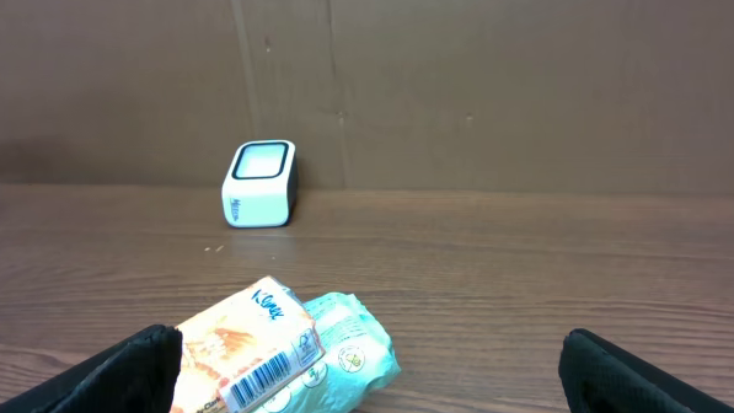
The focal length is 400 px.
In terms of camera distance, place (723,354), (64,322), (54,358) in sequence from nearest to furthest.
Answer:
(723,354)
(54,358)
(64,322)

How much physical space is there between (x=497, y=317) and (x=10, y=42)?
87.2 cm

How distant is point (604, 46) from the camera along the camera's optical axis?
1.643 feet

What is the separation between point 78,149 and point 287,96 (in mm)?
439

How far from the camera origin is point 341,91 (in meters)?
0.594

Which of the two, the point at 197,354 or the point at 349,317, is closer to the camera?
the point at 197,354

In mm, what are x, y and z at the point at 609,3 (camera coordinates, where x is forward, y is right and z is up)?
(480, 299, 251)

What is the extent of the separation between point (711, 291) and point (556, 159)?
255 millimetres

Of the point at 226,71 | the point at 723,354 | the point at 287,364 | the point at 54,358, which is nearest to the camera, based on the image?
the point at 287,364

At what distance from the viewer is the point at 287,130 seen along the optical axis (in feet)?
2.096

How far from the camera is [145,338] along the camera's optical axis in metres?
0.084

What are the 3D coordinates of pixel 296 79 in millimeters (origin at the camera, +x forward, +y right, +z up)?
(599, -105, 192)

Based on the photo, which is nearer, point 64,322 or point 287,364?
point 287,364

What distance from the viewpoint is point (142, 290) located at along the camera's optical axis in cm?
43.7

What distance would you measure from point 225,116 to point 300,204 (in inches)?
7.76

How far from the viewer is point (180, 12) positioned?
590 mm

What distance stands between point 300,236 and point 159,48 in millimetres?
386

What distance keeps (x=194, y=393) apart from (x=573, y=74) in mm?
558

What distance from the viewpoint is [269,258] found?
480mm

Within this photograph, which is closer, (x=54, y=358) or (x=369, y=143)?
(x=54, y=358)

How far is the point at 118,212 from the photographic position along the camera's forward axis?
2.074ft

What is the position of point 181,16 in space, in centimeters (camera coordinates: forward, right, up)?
(59.3, -27.8, 28.5)

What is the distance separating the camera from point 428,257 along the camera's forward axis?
18.19 inches
